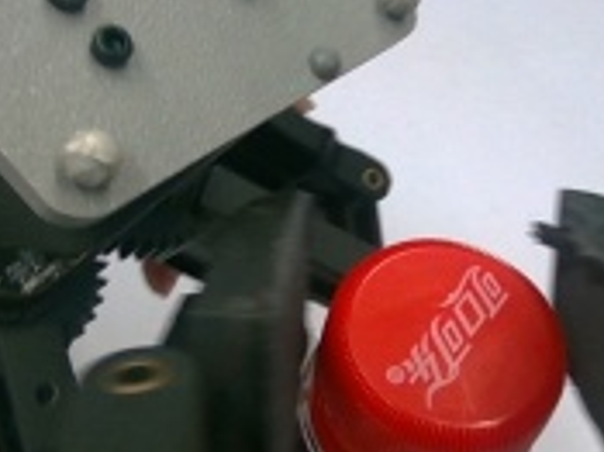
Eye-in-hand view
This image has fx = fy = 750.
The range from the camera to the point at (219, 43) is 3.6 in.
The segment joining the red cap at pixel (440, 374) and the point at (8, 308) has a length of 2.8 in.
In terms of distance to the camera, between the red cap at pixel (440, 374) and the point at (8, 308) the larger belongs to the point at (8, 308).
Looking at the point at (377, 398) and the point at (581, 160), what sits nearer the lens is the point at (377, 398).
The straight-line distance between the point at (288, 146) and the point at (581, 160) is 10.8 in.
